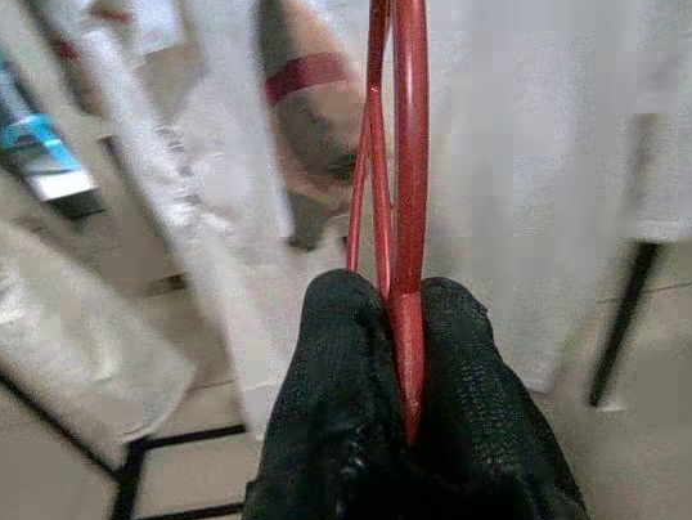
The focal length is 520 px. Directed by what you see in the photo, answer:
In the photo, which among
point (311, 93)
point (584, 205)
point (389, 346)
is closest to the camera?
point (389, 346)

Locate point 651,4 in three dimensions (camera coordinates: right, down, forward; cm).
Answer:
(18.2, -15.2, 30.6)

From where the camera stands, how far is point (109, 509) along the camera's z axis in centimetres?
88.2

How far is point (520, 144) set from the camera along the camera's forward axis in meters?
0.421

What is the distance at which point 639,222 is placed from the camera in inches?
15.63

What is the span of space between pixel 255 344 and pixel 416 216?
1.716 feet

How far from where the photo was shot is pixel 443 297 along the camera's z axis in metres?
0.078

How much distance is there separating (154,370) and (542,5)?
443 mm

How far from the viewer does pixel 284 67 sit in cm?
30.0

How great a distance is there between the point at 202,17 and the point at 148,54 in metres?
0.065

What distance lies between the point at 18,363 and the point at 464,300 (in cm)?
47.2

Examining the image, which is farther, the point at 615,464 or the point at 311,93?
the point at 615,464

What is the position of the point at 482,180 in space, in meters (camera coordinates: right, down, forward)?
(0.121, -0.070, 0.460)

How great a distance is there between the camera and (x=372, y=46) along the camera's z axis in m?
0.130

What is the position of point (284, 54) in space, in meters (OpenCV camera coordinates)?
(-0.035, -0.117, 0.295)

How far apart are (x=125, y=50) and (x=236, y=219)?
0.162m

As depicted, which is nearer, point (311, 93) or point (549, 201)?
point (311, 93)

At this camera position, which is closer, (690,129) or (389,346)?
(389,346)

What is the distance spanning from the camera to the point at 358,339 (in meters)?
0.069

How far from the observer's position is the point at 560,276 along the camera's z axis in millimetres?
474

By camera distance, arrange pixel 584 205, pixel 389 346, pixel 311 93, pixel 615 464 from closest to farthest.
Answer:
pixel 389 346, pixel 311 93, pixel 584 205, pixel 615 464

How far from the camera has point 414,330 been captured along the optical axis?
7.1 centimetres
